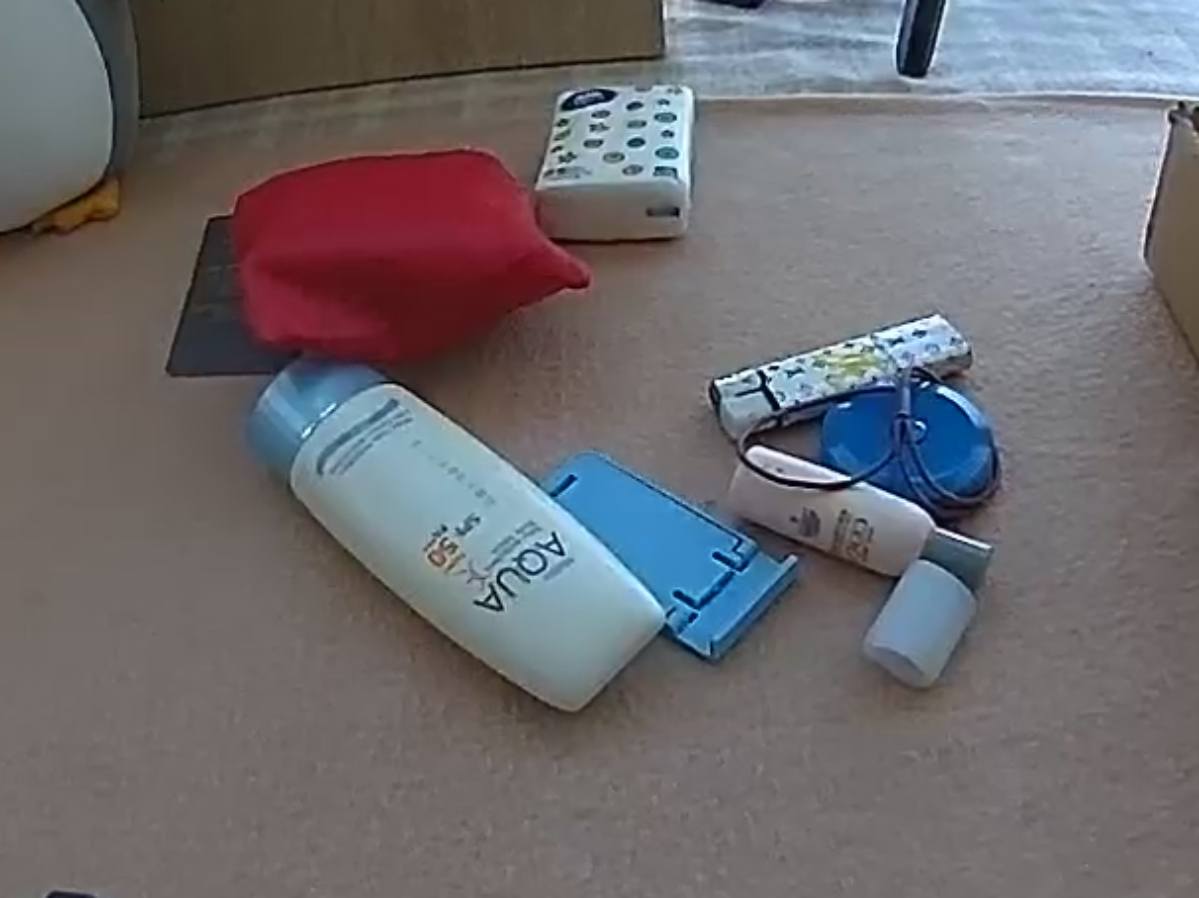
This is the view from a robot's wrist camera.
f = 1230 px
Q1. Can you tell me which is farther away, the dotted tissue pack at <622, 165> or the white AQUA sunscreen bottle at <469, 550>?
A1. The dotted tissue pack

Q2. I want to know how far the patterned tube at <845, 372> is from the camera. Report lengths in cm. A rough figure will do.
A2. ~36cm

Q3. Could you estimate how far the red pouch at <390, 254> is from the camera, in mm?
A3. ~352mm

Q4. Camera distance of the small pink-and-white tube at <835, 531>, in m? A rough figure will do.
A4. ~0.33m

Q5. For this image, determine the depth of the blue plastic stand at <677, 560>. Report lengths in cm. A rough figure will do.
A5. ~33cm

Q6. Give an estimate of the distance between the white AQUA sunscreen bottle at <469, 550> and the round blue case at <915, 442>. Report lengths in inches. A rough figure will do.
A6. ~5in

